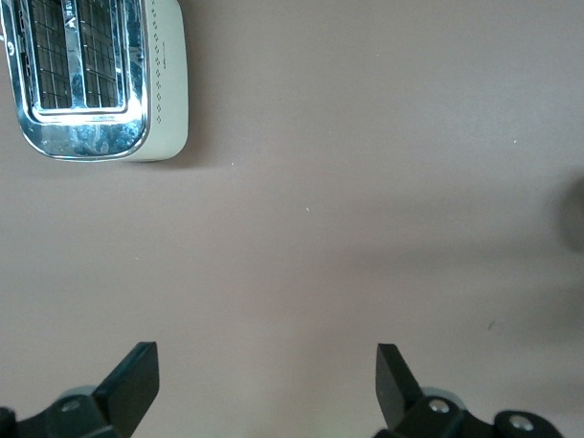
**Question:** Could you tell me how far apart pixel (498,163) and pixel (295,289) really are? Roughly is fine. Write numbers in words.
**Answer:** Thirty-nine centimetres.

**Question:** What's the length of the vector from pixel (53,382) to pixel (320,344)? Roughly is fine. Write numbers in words.
**Answer:** Forty-nine centimetres.

**Question:** So how far away from us is pixel (498,163) in this picture? Roughly is fine. Write numbers in words.
**Answer:** Fifty-nine centimetres.

**Question:** how far away is pixel (280,96) from pixel (508,234)
Roughly is fine. Write numbers in words.
**Answer:** Forty-three centimetres.

